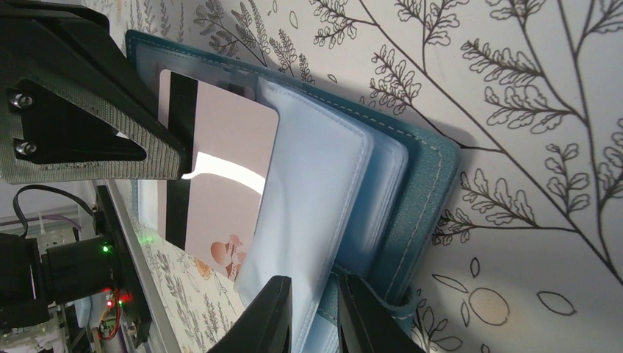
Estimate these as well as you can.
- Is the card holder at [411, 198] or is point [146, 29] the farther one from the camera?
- point [146, 29]
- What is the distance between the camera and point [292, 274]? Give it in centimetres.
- 10.6 cm
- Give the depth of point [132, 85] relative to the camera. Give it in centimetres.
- 13.4 cm
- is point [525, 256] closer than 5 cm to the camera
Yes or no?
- no
